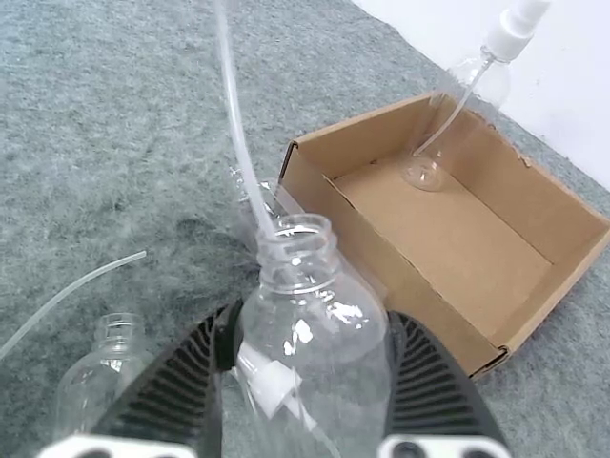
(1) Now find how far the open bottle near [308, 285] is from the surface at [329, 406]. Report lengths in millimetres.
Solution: 35 millimetres
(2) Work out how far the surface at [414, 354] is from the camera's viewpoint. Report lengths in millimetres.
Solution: 103 millimetres
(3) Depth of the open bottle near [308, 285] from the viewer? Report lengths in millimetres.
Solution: 124 millimetres
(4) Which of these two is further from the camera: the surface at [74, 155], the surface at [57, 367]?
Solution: the surface at [74, 155]
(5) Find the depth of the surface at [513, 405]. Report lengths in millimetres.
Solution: 280 millimetres
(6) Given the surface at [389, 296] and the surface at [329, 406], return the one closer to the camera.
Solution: the surface at [329, 406]
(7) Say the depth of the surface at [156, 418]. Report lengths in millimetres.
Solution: 83 millimetres
